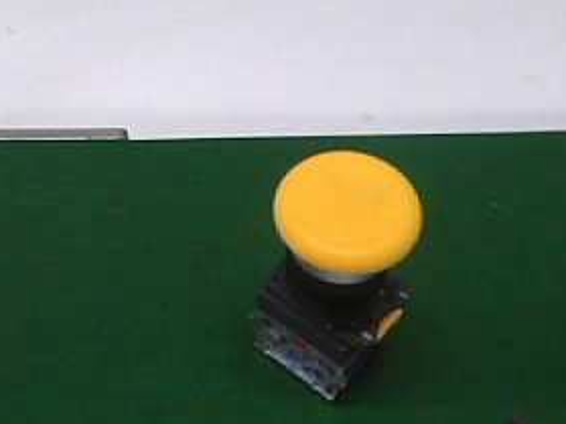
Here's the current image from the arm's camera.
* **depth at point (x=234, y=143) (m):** 0.36
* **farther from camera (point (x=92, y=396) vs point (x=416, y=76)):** point (x=416, y=76)
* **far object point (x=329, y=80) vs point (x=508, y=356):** point (x=329, y=80)
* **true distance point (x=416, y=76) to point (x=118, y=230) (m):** 0.20
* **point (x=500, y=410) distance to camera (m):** 0.31
